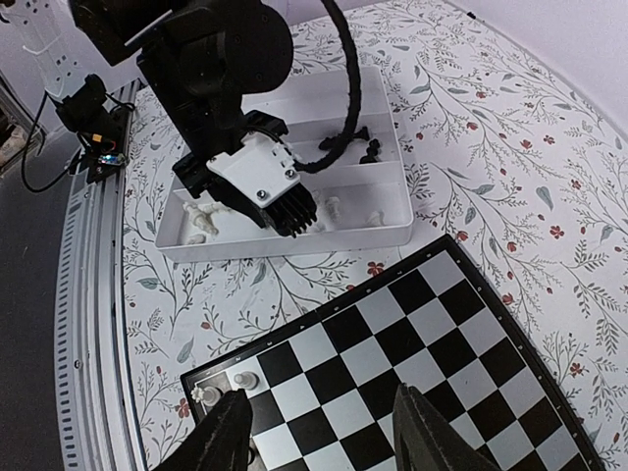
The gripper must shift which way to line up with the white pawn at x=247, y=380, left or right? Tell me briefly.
Easy: left.
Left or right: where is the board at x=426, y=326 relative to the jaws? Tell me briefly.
Pretty sure it's right.
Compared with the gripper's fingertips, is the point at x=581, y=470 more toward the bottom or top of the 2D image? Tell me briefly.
The point at x=581, y=470 is closer to the bottom edge than the gripper's fingertips.
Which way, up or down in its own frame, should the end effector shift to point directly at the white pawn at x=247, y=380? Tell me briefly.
It's down.
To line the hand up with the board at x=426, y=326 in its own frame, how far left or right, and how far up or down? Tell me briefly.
Shift 90 millimetres right and 91 millimetres down.
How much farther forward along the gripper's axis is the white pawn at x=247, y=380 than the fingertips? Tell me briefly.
Around 115 millimetres forward.
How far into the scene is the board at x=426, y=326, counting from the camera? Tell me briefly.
Depth: 258 millimetres.
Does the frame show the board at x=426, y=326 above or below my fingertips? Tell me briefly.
The board at x=426, y=326 appears above the fingertips in the frame.
